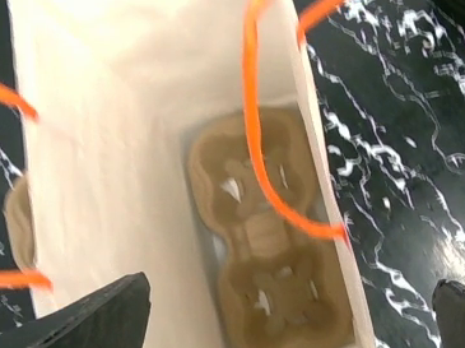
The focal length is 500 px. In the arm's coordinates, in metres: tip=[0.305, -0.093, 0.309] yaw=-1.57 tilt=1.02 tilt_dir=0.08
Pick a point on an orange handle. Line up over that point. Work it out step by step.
Orange handle: at (31, 278)
Spot straight below the gripper: (337, 298)
Error right in the image ≈ -0.108 m
Error up in the image ≈ 0.004 m
Image right, in the arm's axes = (cos(yaw), sin(yaw)) = (cos(-1.57), sin(-1.57)) = (0.001, -1.000)
Image up, in the arm's axes = (-sin(yaw), cos(yaw)) = (1.000, 0.001)
Move = error right × image right + error up × image up = -0.108 × (0.001, -1.000) + 0.004 × (1.000, 0.001) = (0.004, 0.108) m
Goal = tip + move = (0.305, -0.093) + (0.004, 0.108) = (0.309, 0.015) m
Length of the move = √(0.004² + 0.108²) = 0.108 m
Lined up before the move (within 0.02 m)? 0.108 ≥ 0.02, so no
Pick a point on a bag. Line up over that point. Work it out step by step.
Bag: at (133, 27)
Spot straight below the gripper: (337, 298)
Error right in the image ≈ -0.102 m
Error up in the image ≈ 0.142 m
Image right, in the arm's axes = (cos(yaw), sin(yaw)) = (cos(-1.57), sin(-1.57)) = (0.001, -1.000)
Image up, in the arm's axes = (-sin(yaw), cos(yaw)) = (1.000, 0.001)
Move = error right × image right + error up × image up = -0.102 × (0.001, -1.000) + 0.142 × (1.000, 0.001) = (0.142, 0.102) m
Goal = tip + move = (0.305, -0.093) + (0.142, 0.102) = (0.447, 0.009) m
Length of the move = √(0.142² + 0.102²) = 0.175 m
Lined up before the move (within 0.02 m)? 0.175 ≥ 0.02, so no
